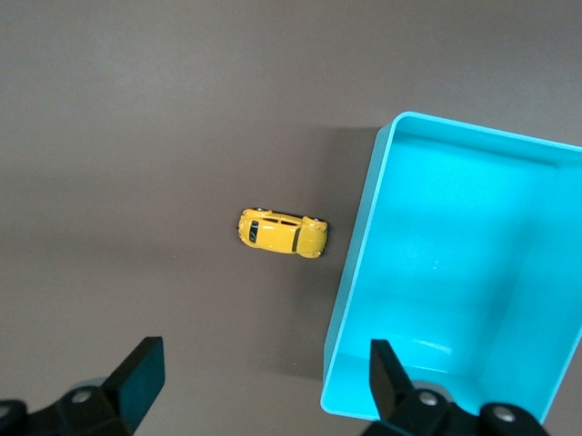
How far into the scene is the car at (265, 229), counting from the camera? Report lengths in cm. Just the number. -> 40.3
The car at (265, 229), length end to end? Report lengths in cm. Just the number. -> 10.6
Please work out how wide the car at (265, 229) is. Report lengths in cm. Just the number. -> 4.5
